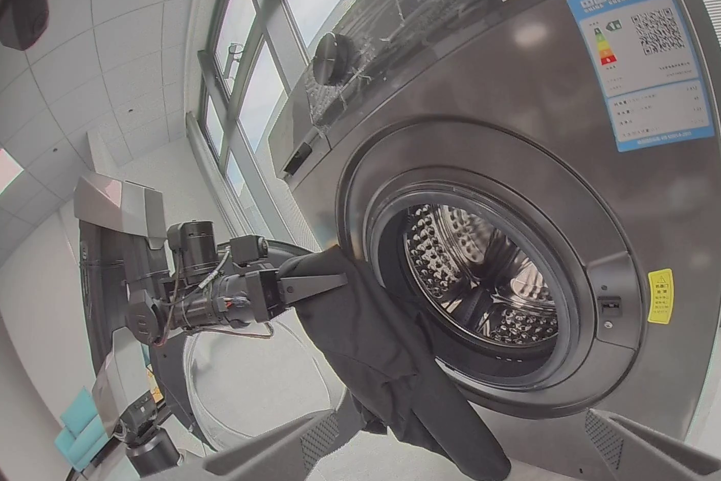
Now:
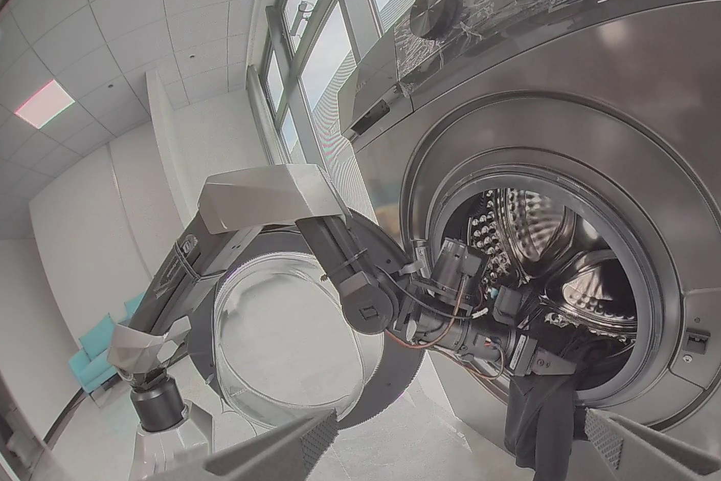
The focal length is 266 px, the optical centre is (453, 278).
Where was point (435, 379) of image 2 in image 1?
hidden
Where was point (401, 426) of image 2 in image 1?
[387, 445]
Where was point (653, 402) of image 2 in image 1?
[595, 371]
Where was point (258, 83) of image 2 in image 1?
[198, 129]
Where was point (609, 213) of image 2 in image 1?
[501, 210]
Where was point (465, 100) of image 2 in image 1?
[370, 133]
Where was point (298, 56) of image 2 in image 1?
[233, 98]
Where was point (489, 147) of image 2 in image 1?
[397, 171]
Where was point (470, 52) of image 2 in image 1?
[364, 92]
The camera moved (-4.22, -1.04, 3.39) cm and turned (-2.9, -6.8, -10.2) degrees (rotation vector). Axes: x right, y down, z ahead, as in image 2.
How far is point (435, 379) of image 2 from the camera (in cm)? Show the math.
Same point in image 1: hidden, so can't triangulate
Depth by eye ≈ 89.2 cm
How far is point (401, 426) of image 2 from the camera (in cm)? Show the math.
Same point in image 1: (387, 445)
Lens distortion: too large to triangulate
Depth by eye ≈ 73.8 cm
